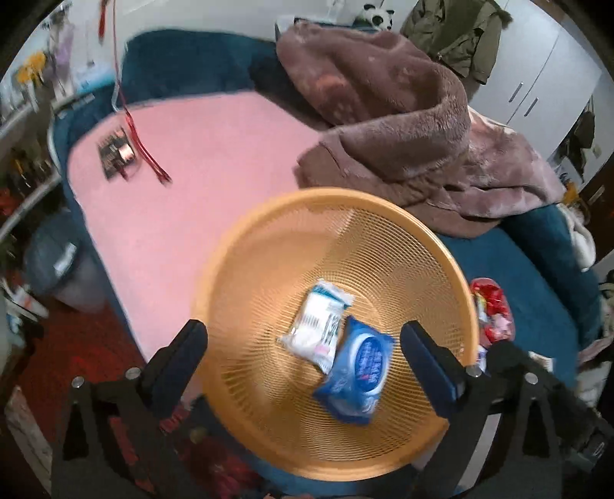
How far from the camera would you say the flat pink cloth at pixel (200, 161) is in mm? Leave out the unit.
347

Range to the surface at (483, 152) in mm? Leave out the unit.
416

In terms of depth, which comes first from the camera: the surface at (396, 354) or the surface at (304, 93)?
surface at (396, 354)

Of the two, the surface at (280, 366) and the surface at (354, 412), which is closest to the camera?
surface at (354, 412)

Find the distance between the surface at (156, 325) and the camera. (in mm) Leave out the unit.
232

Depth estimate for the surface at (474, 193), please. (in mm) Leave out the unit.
427

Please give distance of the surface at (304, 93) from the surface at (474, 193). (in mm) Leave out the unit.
458

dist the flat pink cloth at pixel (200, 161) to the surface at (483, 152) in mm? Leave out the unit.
623

